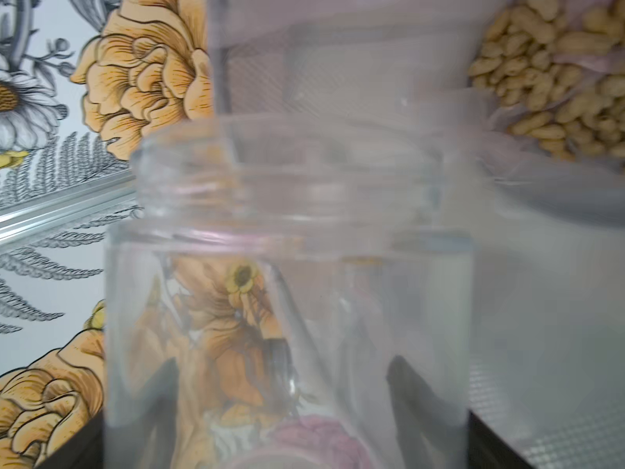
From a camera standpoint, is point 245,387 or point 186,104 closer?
point 245,387

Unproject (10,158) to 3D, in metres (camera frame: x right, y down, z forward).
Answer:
(-0.368, -0.086, 0.280)

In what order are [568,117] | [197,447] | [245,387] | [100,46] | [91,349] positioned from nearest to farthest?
[197,447], [245,387], [568,117], [100,46], [91,349]

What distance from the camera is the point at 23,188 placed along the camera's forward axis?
1.034 feet

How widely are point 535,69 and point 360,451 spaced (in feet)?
0.982

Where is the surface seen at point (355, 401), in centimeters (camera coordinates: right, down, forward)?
(1.2, 4.4, 7.8)

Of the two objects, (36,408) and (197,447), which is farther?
(36,408)

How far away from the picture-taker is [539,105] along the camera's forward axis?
0.244m

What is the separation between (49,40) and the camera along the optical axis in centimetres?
23.2

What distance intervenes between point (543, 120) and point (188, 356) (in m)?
0.321

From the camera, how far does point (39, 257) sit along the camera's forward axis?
33.4 cm

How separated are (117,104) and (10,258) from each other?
247 millimetres

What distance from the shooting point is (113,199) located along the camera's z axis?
1.282ft

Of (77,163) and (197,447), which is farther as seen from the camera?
(77,163)

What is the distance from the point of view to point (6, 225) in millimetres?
314

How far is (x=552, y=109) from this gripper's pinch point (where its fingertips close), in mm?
311

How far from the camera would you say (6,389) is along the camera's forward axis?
26.7 cm

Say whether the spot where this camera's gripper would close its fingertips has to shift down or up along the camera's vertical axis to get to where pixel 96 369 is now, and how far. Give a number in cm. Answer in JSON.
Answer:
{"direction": "down", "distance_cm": 10.8}

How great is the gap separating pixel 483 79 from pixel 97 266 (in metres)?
0.515

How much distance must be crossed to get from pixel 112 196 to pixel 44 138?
11.4 cm

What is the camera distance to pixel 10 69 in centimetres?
22.8

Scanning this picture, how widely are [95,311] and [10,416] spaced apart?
12.0cm

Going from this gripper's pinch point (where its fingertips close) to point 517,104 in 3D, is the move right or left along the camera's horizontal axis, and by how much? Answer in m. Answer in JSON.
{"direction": "right", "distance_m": 0.197}

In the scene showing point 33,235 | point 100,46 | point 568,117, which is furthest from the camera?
point 33,235

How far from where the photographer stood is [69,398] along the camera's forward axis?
0.929 feet

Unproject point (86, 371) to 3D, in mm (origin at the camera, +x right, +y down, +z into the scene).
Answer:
(-276, 157, 298)

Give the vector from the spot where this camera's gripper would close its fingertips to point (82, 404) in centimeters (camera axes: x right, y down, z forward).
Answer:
(-25.8, 13.8, 18.8)
